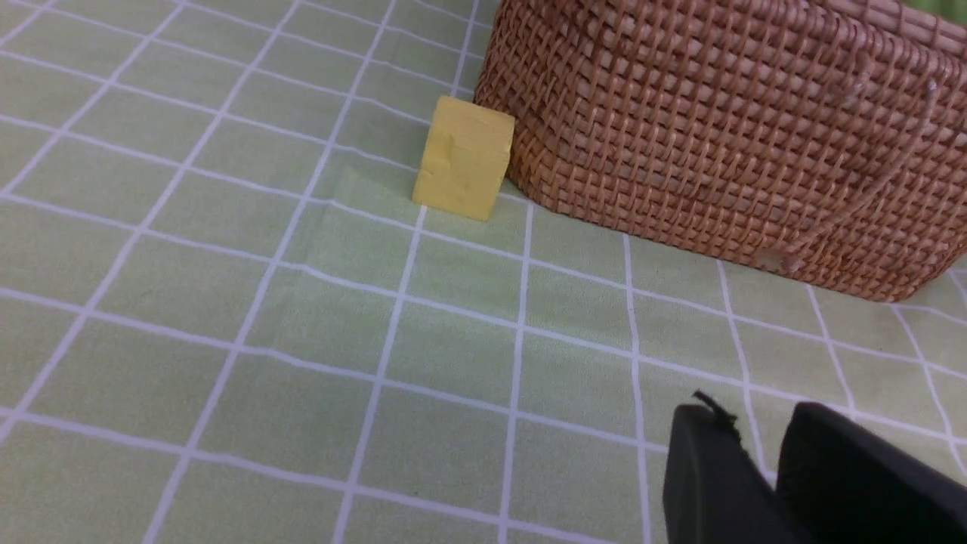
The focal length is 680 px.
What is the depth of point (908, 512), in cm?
8.6
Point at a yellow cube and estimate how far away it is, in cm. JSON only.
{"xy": [471, 131], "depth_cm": 27.3}
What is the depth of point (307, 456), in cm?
20.0
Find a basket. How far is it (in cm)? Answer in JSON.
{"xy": [740, 125], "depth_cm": 27.0}
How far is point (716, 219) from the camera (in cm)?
30.3
